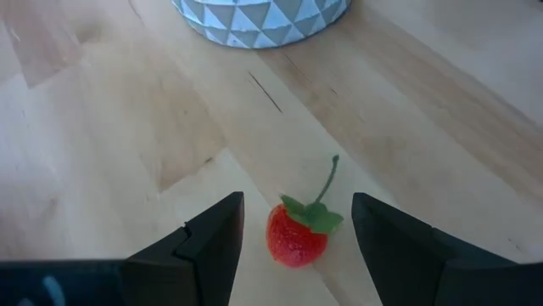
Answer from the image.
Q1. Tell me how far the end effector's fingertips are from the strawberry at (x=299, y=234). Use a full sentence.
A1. Right now, the strawberry at (x=299, y=234) is 12 mm from the gripper tips.

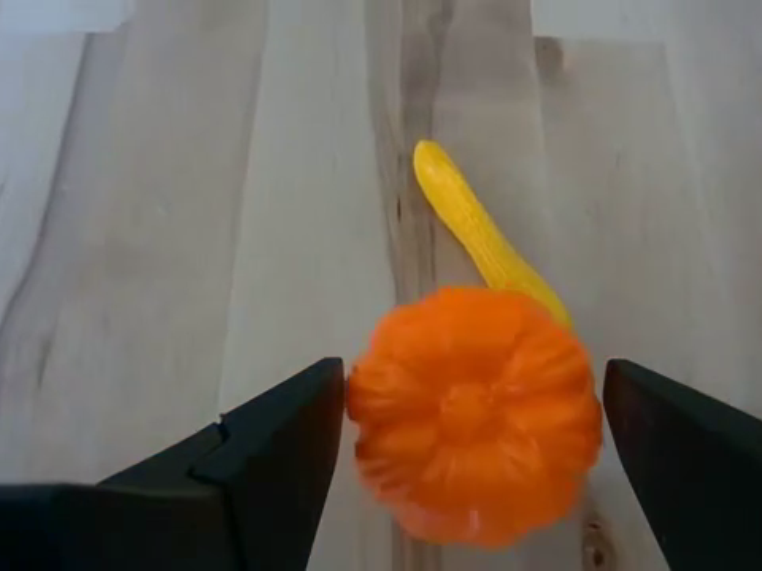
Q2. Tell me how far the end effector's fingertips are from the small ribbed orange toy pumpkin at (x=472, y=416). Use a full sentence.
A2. Right now, the small ribbed orange toy pumpkin at (x=472, y=416) is 15 mm from the gripper tips.

